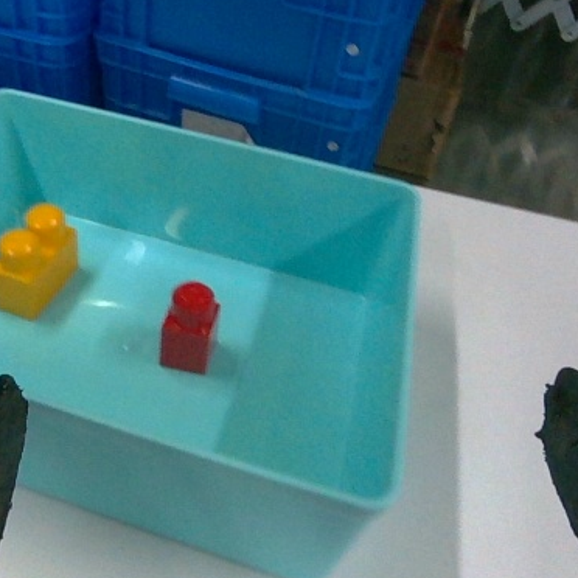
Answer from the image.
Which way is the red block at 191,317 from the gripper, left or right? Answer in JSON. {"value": "left"}
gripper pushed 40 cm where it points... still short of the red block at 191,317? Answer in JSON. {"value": false}
